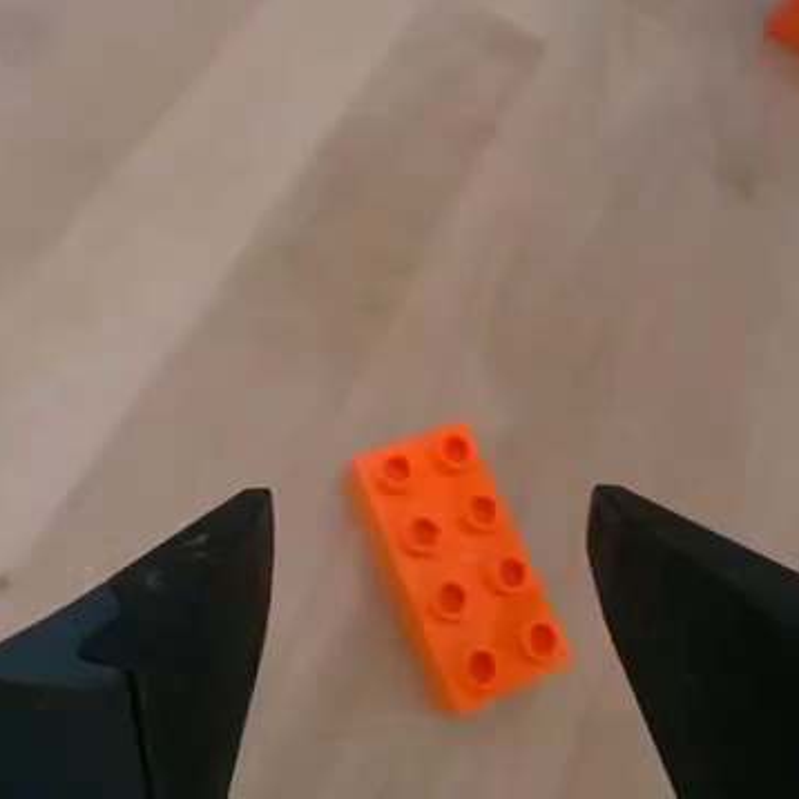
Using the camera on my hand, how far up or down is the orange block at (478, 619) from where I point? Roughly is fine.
down: 0.05m

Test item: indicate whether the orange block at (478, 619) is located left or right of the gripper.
right

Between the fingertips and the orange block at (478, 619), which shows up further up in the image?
the fingertips

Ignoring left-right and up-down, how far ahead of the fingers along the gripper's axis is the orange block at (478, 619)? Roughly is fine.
roughly 0.04m

